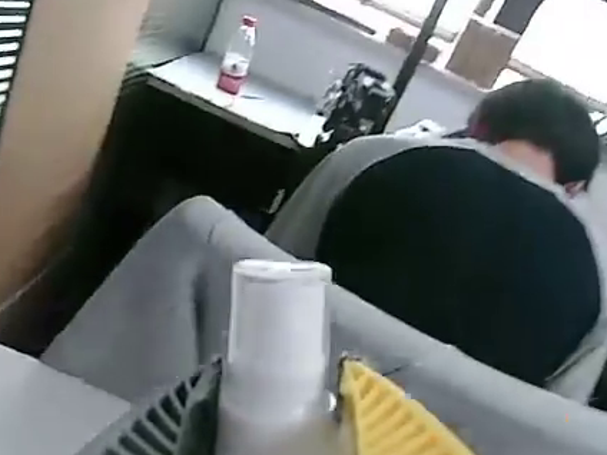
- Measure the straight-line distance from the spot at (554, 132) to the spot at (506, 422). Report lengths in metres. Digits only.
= 0.46
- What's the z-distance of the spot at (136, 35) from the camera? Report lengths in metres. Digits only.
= 1.31
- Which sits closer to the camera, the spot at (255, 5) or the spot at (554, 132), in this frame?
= spot at (554, 132)
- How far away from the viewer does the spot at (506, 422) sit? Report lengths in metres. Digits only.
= 0.50
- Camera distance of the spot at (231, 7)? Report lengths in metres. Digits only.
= 2.16
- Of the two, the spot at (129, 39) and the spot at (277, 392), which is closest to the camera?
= spot at (277, 392)
